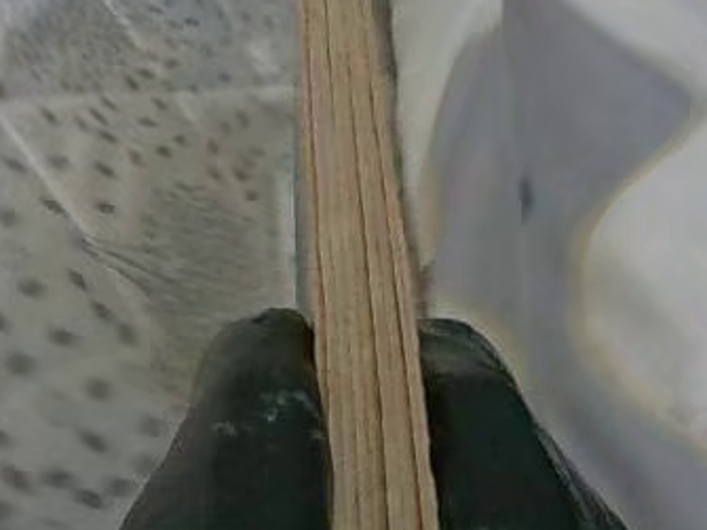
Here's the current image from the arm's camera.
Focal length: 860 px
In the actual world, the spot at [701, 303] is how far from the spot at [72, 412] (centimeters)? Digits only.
20

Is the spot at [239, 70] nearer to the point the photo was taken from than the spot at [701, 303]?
no

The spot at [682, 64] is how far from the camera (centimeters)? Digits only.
38

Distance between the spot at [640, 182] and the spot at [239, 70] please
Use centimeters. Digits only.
20

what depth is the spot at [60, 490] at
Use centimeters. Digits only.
22

